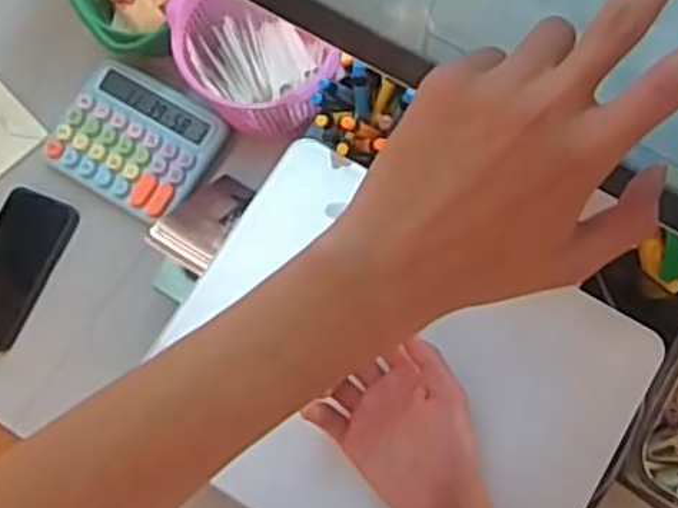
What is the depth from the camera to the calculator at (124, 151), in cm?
88.6
